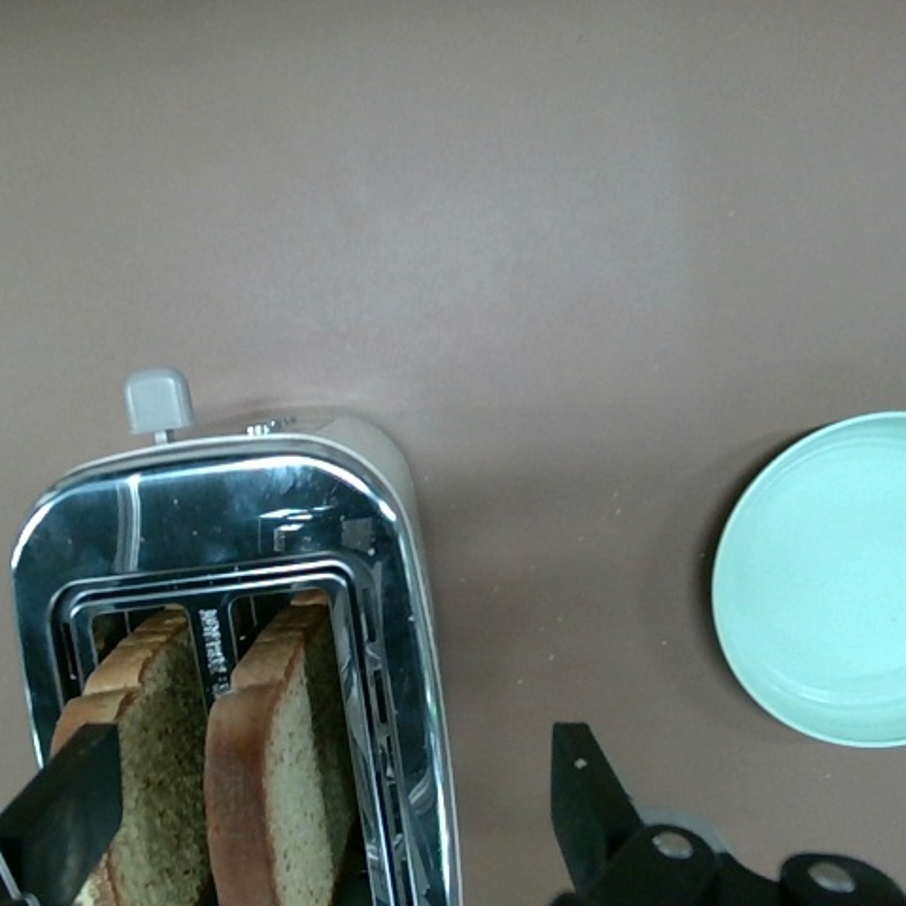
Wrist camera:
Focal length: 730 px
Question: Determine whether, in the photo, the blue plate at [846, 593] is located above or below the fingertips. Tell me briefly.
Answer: In the photo, the blue plate at [846, 593] is above the fingertips.

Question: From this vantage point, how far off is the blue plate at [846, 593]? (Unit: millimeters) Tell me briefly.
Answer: 437 mm, roughly.

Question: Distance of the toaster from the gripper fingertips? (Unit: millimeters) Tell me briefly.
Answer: 114 mm in a straight line.

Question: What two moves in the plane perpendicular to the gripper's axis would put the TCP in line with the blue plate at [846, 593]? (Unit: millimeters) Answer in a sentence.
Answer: Move the gripper 288 mm right and 42 mm down.

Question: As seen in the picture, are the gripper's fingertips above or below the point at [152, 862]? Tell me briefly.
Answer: The gripper's fingertips appear above the point at [152, 862] in the picture.

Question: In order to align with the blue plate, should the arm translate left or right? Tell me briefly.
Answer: Going by the photo, right.

